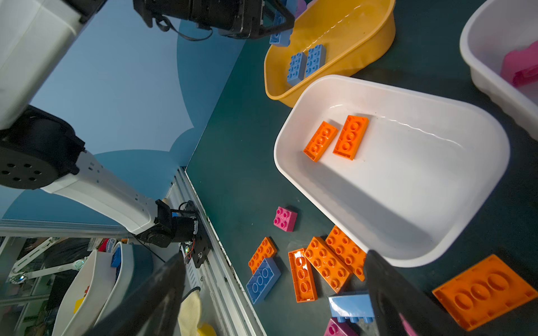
| width across the blue rectangular brick at (260, 284) | 1.6 inches. |
| true length of the blue rectangular brick at (260, 284) | 2.9 inches. |
| depth of the small pink brick at (284, 219) | 13.0 inches. |
| deeper of the blue rectangular brick at (260, 284) and the white tub at (402, 197) | The blue rectangular brick. |
| camera-to-yellow plastic tub at (352, 26) distance | 14.6 inches. |
